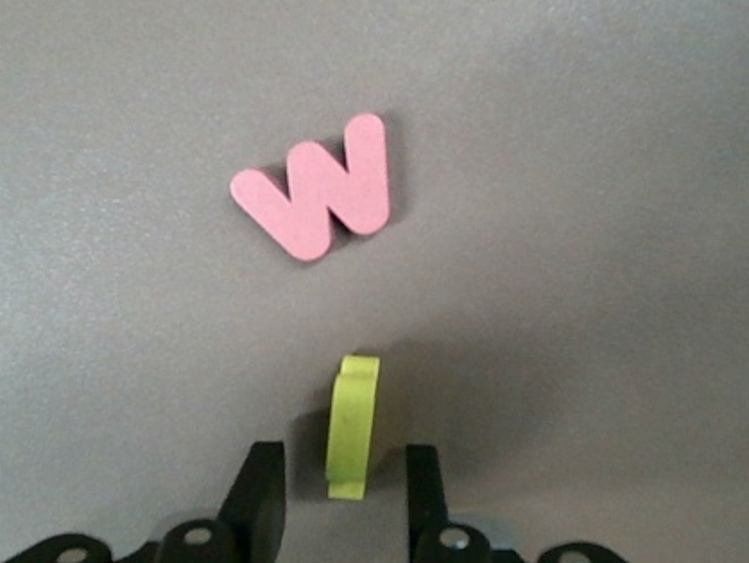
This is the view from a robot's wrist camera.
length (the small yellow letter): 1.3 inches
